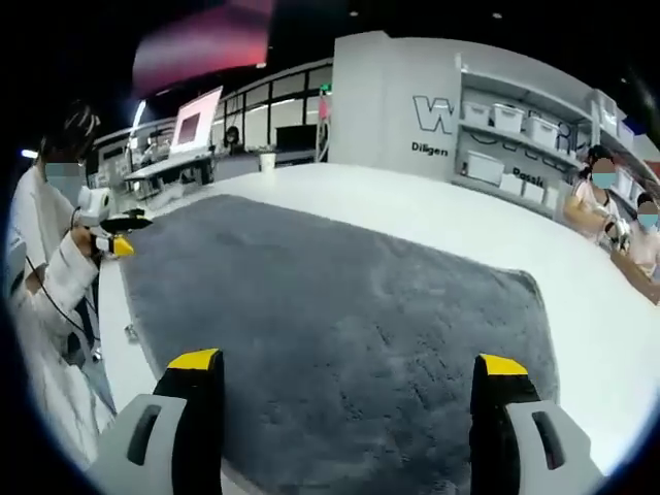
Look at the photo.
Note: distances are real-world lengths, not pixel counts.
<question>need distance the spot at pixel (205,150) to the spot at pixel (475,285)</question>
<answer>789 millimeters</answer>
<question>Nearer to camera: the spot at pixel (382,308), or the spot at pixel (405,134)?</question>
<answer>the spot at pixel (382,308)</answer>
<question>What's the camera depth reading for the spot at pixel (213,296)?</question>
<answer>187 millimeters</answer>
